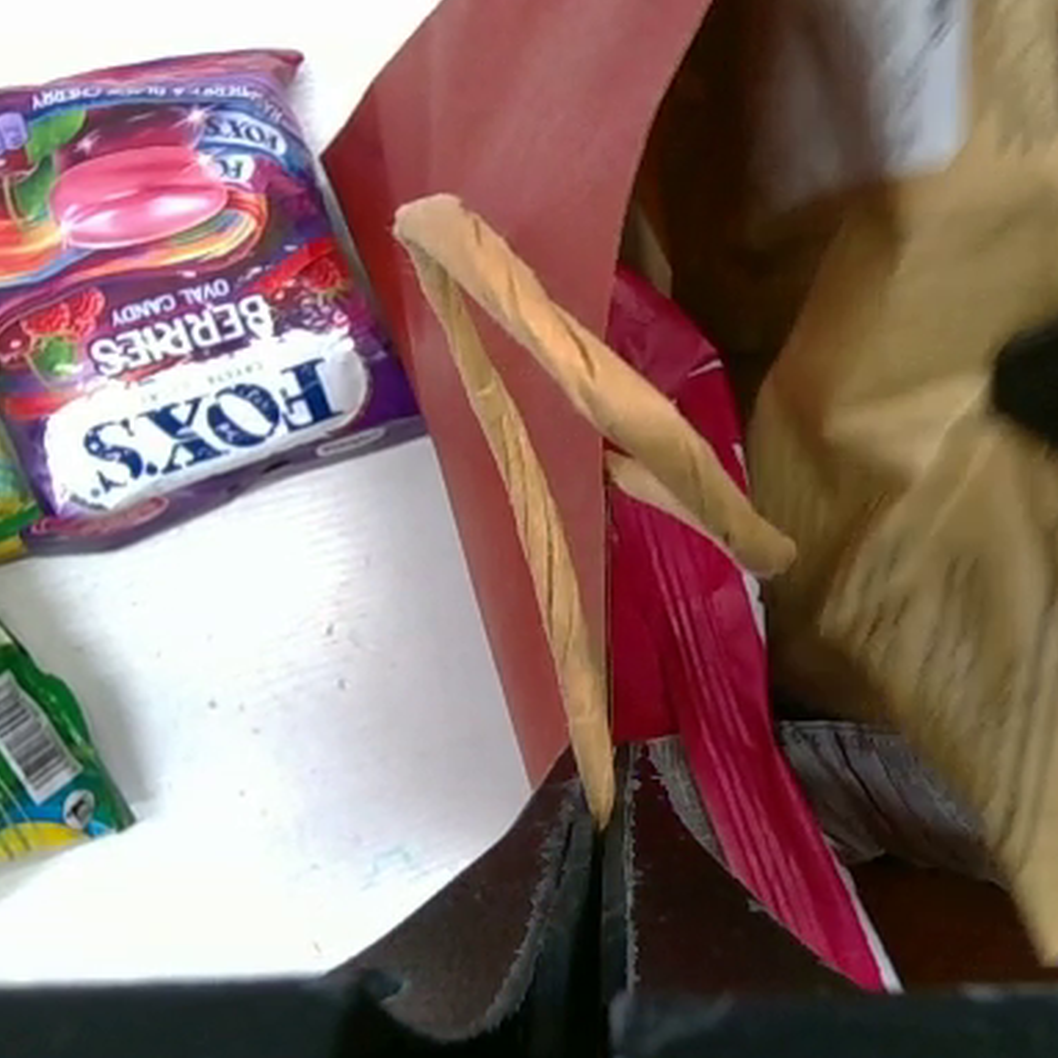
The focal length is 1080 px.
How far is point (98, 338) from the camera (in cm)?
32.5
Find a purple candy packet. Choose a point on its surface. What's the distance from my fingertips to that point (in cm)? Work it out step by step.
Where the fingertips would meet: pixel (615, 756), depth ~ 14.8 cm
Purple candy packet: pixel (125, 222), depth ~ 33.1 cm
Forward = object depth - fingertip depth = 33.1 - 14.8 = 18.3 cm
Right of the fingertips ~ -16.2 cm
Down from the fingertips ~ -13.5 cm
Straight-line distance = sqrt(forward**2 + right**2 + down**2) = sqrt(18.3**2 + (-16.2)**2 + (-13.5)**2) = 27.9 cm
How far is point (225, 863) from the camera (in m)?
0.348
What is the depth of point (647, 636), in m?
0.192
